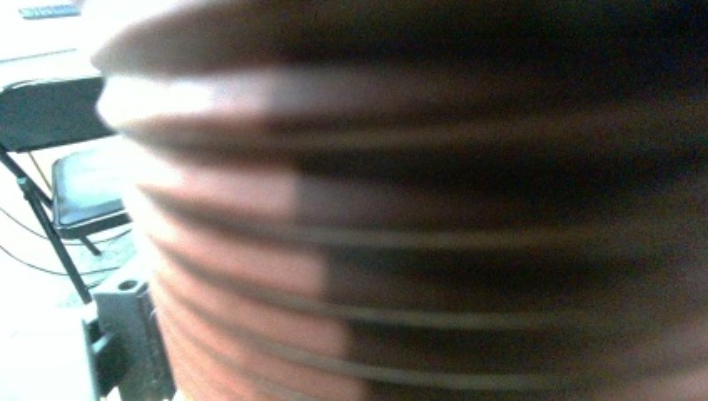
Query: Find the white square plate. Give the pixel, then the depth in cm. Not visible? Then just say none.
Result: none
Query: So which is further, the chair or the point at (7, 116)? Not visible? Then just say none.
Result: The chair is further.
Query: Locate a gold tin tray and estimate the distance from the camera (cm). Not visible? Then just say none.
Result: none
